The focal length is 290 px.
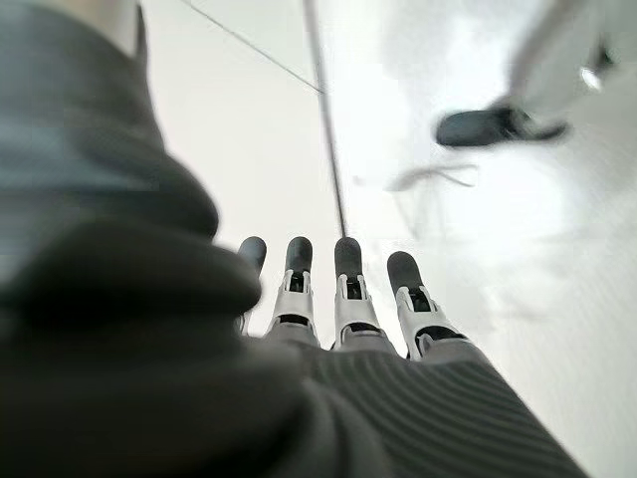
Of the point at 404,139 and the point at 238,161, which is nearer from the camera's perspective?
the point at 238,161

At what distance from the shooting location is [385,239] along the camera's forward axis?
57.4 centimetres

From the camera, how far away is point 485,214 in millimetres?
496

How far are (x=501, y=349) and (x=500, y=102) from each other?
413mm

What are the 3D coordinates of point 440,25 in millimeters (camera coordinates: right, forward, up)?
(237, 475, 351)

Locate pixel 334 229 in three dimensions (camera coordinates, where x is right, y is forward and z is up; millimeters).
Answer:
(73, 517, 23)

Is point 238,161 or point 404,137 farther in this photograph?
point 404,137

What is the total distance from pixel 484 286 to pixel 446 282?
0.059 meters

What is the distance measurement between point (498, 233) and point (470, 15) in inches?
13.68

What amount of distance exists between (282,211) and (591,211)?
1.525 feet

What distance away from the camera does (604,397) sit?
462 mm

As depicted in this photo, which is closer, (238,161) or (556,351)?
(238,161)

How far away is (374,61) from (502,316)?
1.639ft

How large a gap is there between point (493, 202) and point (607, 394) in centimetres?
36.0

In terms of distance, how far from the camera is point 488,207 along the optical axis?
0.493m

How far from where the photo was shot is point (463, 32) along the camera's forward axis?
0.463 m

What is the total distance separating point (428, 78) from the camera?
1.627 ft

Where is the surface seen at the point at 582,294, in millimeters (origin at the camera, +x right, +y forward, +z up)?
(452, 457, -81)

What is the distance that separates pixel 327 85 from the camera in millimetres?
564

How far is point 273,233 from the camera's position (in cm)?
36.0

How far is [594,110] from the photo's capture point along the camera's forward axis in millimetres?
415
